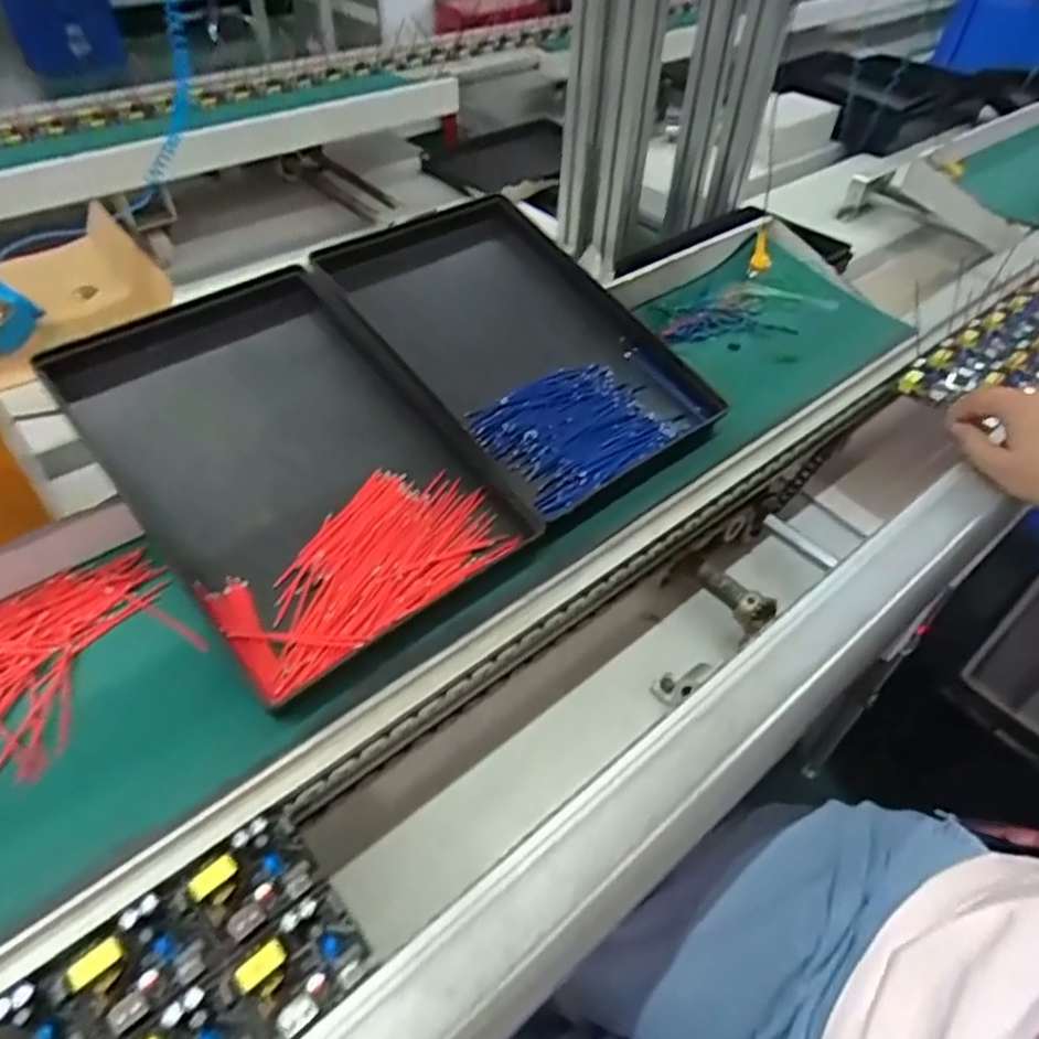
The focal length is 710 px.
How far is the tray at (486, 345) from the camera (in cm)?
54.7
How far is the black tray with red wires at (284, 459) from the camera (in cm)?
45.8
